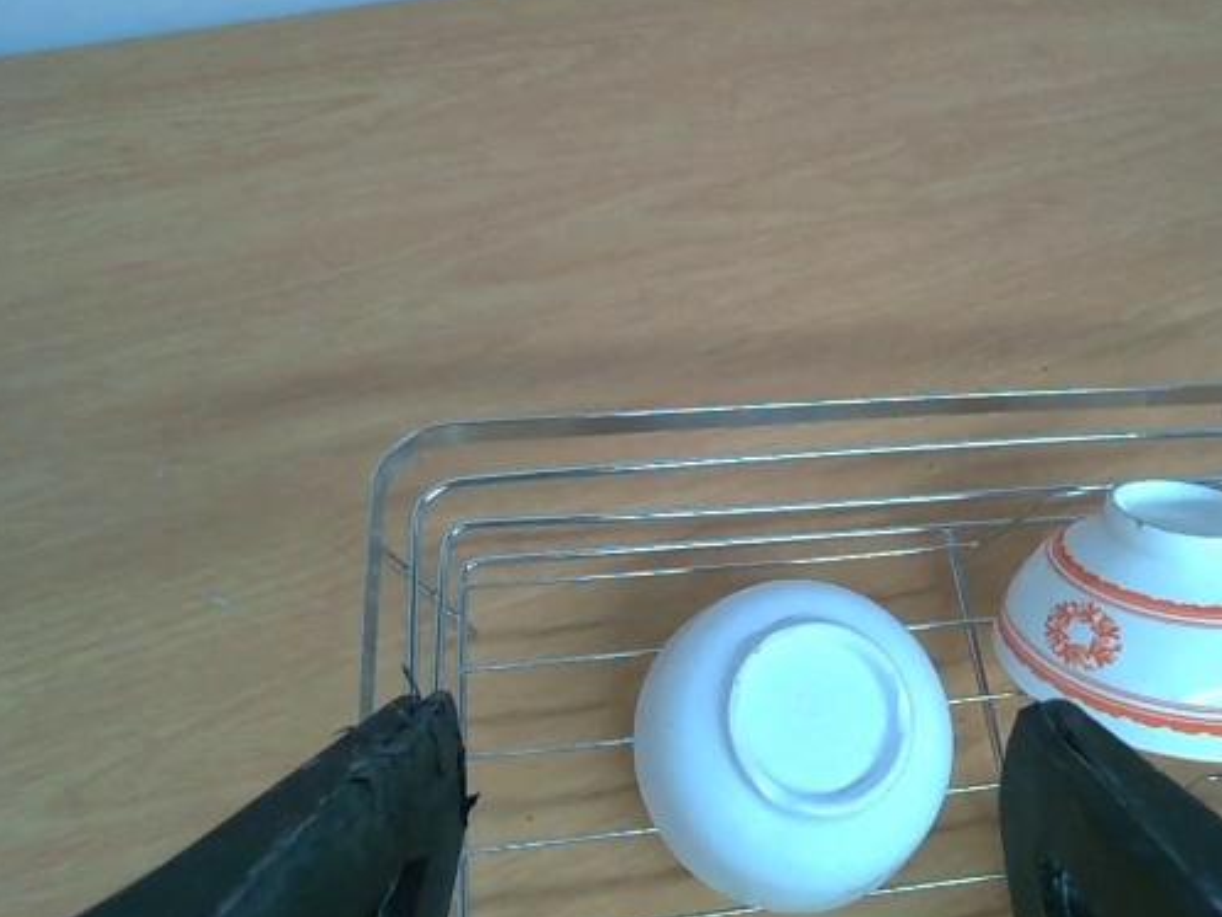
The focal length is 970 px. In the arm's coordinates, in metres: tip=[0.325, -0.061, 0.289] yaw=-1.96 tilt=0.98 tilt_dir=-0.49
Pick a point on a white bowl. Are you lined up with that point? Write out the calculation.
White bowl: pixel (790, 714)
Spot straight below the gripper: (609, 894)
Error right in the image ~ 0.048 m
Error up in the image ~ 0.048 m
Image right, in the arm's axes = (cos(yaw), sin(yaw)) = (cos(-1.96), sin(-1.96)) = (-0.379, -0.925)
Image up, in the arm's axes = (-sin(yaw), cos(yaw)) = (0.925, -0.379)
Move = error right * image right + error up * image up = 0.048 * (-0.379, -0.925) + 0.048 * (0.925, -0.379) = (0.026, -0.063) m
Target = tip + move = (0.325, -0.061) + (0.026, -0.063) = (0.351, -0.124) m
Length of the move = sqrt(0.026**2 + (-0.063)**2) = 0.068 m
Lined up (within 0.02 m)? 0.068 >= 0.02, so no
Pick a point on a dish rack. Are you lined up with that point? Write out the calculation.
Dish rack: pixel (539, 547)
Spot straight below the gripper: (609, 894)
Error right in the image ~ -0.038 m
Error up in the image ~ 0.127 m
Image right, in the arm's axes = (cos(yaw), sin(yaw)) = (cos(-1.96), sin(-1.96)) = (-0.379, -0.925)
Image up, in the arm's axes = (-sin(yaw), cos(yaw)) = (0.925, -0.379)
Move = error right * image right + error up * image up = -0.038 * (-0.379, -0.925) + 0.127 * (0.925, -0.379) = (0.132, -0.013) m
Target = tip + move = (0.325, -0.061) + (0.132, -0.013) = (0.457, -0.074) m
Length of the move = sqrt(0.132**2 + (-0.013)**2) = 0.133 m
Lined up (within 0.02 m)? 0.133 >= 0.02, so no
